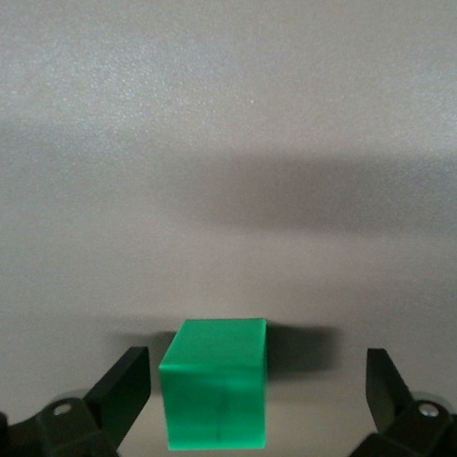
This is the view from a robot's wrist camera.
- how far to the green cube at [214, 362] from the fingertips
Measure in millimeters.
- approximately 43 millimeters
